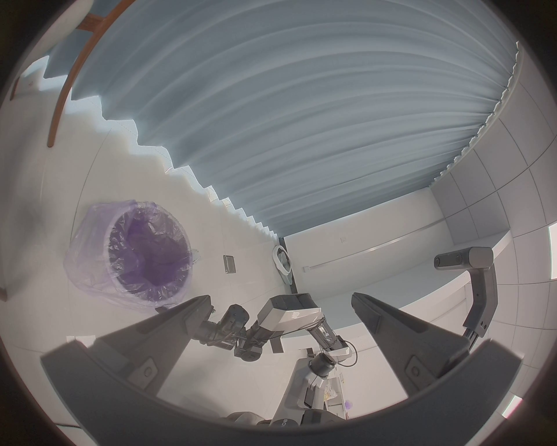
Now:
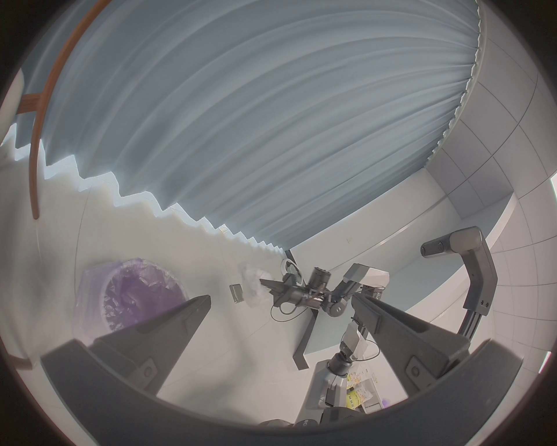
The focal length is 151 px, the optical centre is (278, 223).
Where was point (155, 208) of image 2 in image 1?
[167, 165]
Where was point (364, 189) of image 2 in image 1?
[367, 193]
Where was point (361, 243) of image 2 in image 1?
[353, 245]
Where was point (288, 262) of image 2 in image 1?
[280, 249]
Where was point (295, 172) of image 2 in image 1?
[308, 160]
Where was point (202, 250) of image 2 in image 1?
[203, 216]
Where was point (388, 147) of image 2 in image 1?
[399, 158]
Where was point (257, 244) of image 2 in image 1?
[254, 224]
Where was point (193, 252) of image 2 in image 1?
[195, 216]
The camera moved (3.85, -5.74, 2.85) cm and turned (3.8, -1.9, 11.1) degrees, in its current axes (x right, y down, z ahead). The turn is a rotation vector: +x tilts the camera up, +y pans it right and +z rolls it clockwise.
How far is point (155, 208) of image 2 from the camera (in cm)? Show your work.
In image 1: (167, 165)
Lens distortion: too large to triangulate
Depth by eye ≈ 62.7 cm
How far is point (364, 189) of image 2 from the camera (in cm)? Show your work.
In image 1: (367, 193)
Lens distortion: too large to triangulate
Depth by eye ≈ 153.2 cm
